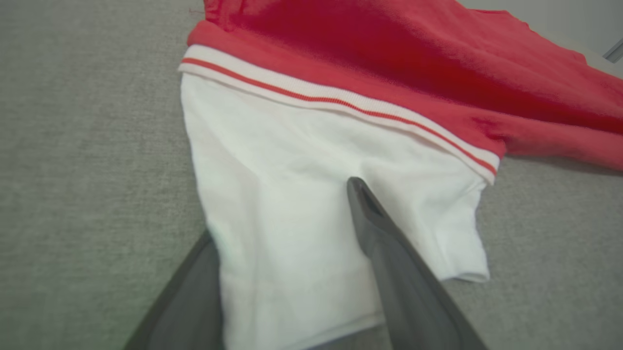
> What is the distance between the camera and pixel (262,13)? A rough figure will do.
14 centimeters.
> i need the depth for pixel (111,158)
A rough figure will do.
9 centimeters.
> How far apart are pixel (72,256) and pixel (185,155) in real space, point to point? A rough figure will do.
5 centimeters.
